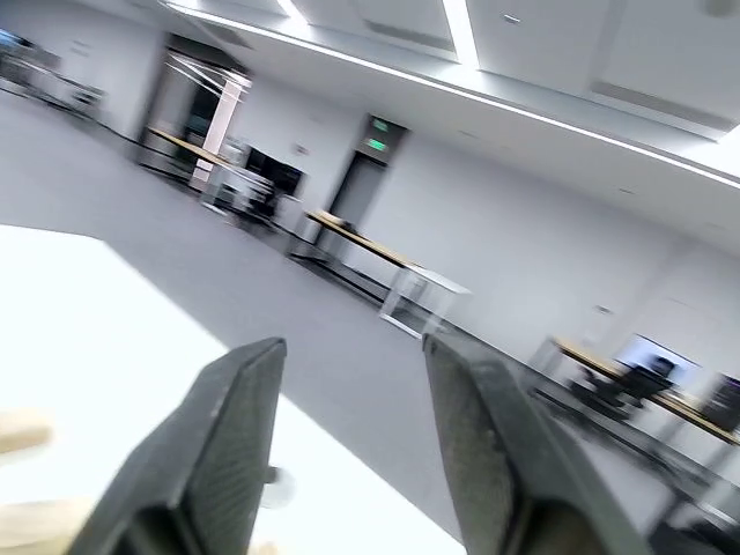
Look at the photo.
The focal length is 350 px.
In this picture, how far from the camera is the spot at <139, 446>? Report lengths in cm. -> 6.0
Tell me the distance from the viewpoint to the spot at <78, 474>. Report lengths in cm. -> 28.0
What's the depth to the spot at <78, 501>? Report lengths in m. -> 0.263
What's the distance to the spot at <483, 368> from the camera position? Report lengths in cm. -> 7.3
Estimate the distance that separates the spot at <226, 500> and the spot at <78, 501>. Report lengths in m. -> 0.304
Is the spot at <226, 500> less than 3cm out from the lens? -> nope
